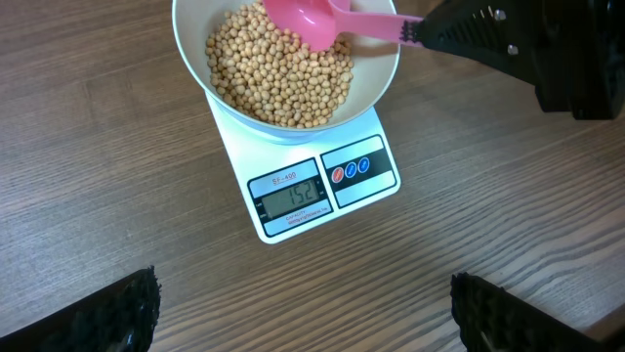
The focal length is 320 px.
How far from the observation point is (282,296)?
296 millimetres

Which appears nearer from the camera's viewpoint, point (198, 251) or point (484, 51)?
point (484, 51)

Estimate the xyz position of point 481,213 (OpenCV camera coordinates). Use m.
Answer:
(0.189, 0.041, 0.354)

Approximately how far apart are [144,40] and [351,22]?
21.1 centimetres

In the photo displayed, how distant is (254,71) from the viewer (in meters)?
0.263

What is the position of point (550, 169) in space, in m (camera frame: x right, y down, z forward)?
(0.289, -0.009, 0.384)

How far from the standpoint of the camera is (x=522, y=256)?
35.5 cm

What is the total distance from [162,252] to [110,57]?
19.2 centimetres

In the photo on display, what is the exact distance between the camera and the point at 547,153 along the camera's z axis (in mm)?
387

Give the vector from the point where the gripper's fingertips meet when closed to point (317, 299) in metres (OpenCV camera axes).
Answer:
(0.005, 0.084, 0.207)

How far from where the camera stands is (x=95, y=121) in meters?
0.287

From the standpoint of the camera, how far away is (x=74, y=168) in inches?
10.92

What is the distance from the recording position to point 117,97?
29.5 centimetres

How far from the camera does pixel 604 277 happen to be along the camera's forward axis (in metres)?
0.374

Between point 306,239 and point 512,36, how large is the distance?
228 mm

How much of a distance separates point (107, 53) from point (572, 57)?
0.355 m

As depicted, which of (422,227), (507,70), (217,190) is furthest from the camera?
(422,227)

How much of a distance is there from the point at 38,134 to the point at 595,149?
24.34 inches

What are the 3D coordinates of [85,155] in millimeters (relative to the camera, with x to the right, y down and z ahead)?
(-204, -19, 281)

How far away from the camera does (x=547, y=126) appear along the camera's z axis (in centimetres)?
39.4

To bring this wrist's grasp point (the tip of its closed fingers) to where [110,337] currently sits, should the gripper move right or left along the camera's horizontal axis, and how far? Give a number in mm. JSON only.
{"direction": "left", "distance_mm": 48}

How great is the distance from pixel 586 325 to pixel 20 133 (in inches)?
23.98

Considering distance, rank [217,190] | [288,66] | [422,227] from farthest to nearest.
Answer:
[422,227] → [217,190] → [288,66]

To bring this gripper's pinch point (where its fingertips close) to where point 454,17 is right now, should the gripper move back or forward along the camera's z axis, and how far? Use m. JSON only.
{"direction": "forward", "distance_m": 0.082}

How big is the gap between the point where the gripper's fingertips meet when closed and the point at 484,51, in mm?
163

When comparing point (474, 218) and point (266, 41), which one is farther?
point (474, 218)
